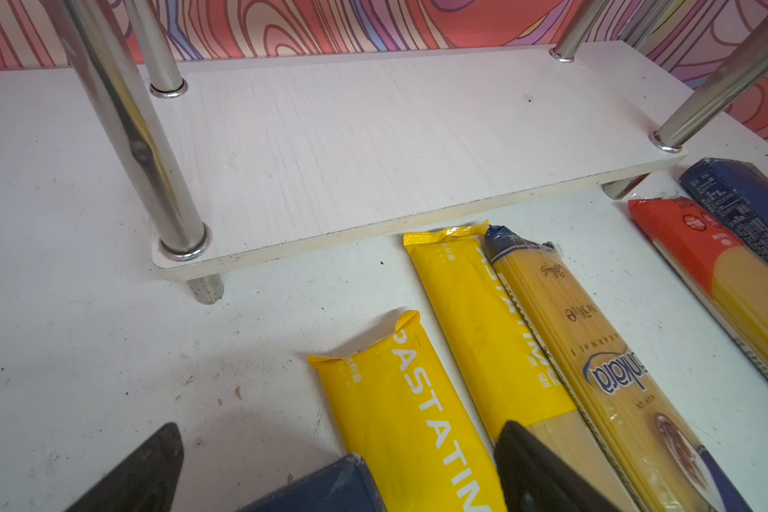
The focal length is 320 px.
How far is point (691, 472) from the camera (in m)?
0.194
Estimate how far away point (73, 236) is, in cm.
26.7
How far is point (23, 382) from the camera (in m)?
0.208
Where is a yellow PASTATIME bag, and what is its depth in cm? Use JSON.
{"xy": [515, 385], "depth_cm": 21.2}
